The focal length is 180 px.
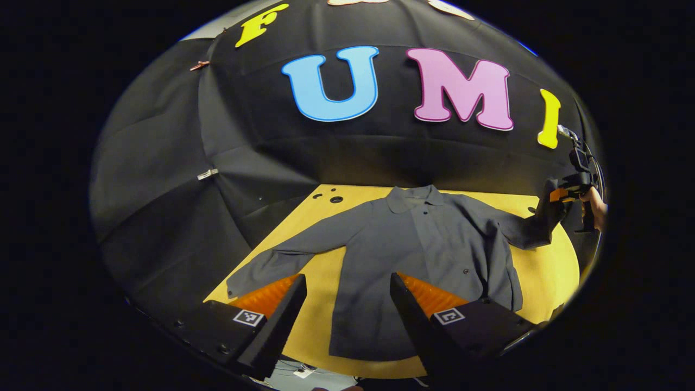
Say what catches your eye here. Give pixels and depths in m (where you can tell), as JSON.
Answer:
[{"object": "garment", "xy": [418, 256], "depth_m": 0.372}, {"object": "worktop", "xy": [548, 271]}]

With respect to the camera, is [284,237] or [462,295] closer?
[462,295]

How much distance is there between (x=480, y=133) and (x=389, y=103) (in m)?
0.32

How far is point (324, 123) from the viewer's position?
0.56 meters

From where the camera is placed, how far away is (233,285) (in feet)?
1.02

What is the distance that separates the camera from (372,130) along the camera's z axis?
21.04 inches

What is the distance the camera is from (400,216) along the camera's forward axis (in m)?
0.54

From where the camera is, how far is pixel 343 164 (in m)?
0.69

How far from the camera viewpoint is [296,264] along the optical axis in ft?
1.29

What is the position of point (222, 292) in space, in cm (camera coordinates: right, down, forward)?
(-31.5, 26.7, 29.4)

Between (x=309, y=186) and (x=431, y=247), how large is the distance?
25.25 inches

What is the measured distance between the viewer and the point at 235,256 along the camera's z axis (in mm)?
689

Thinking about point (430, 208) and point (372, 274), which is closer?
point (372, 274)

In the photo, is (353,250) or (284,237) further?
(284,237)

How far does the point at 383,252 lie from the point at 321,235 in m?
0.19

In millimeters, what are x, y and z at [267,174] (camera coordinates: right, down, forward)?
(-381, -135, 762)

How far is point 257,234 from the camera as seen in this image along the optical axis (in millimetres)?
793

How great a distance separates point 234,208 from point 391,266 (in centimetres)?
74.2
